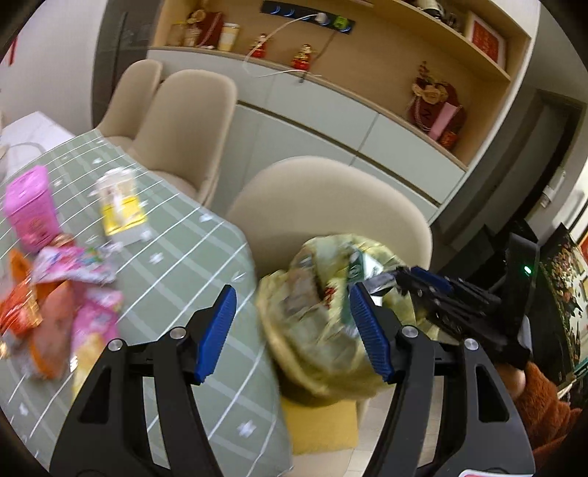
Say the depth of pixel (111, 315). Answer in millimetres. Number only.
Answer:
152
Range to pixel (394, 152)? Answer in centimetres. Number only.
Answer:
74.5
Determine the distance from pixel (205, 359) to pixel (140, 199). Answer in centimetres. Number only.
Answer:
31.9
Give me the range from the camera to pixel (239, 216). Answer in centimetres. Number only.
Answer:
32.0
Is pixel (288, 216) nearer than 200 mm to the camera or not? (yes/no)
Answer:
no
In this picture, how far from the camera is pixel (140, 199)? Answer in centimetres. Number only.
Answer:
29.2
